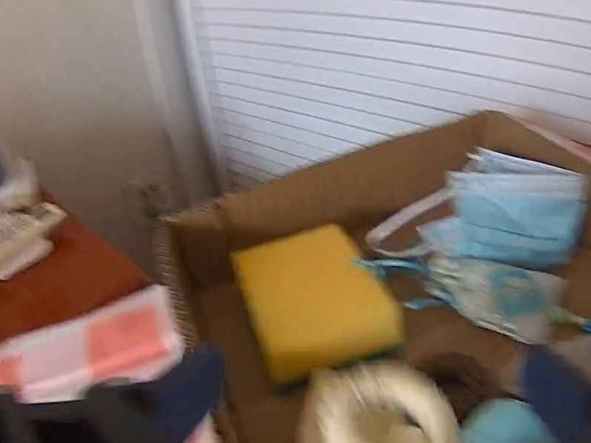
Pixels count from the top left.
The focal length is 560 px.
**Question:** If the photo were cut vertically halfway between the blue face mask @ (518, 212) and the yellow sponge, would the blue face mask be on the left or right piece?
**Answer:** right

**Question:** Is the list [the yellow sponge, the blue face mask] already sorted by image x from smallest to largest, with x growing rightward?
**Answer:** yes

